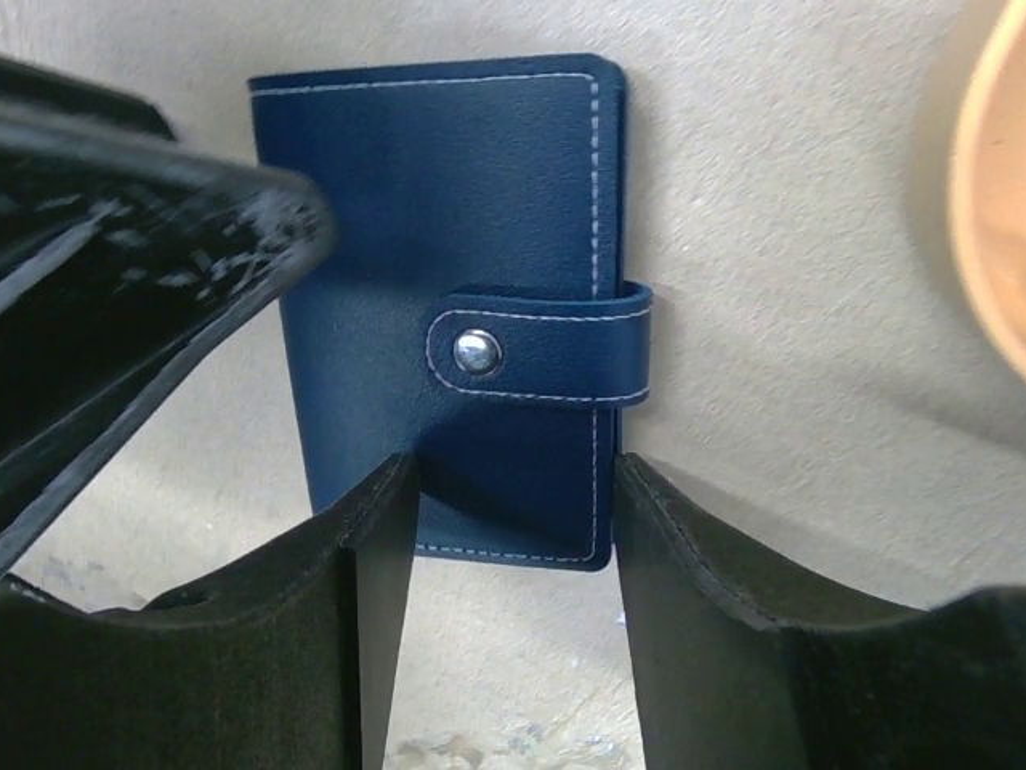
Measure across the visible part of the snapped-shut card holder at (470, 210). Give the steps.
True size ≈ 10.3 cm
Opposite edges: (434, 64), (494, 562)
Size in the image = sqrt((494 - 434)^2 + (562 - 64)^2) = 502 px
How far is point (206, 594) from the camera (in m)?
0.076
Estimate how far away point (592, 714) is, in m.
0.187
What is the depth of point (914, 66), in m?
0.116
